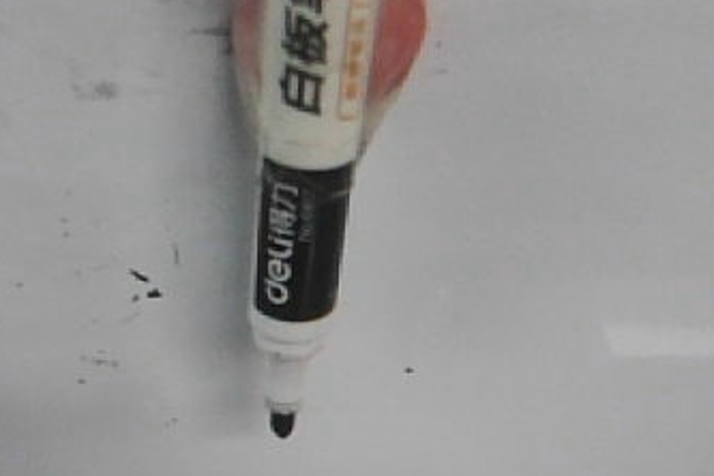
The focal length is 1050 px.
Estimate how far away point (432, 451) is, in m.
0.233
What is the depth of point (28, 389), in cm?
22.4
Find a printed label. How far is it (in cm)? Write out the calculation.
Location: (303, 204)
Endpoints: (259, 238), (342, 245)
Size in the image = sqrt((342 - 259)**2 + (245 - 238)**2) = 83 px
Actual size ~ 1.4 cm
Depth = focal length * actual size / size in the image = 1050 * 1.4 / 83 = 17.7 cm
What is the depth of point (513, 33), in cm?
17.6
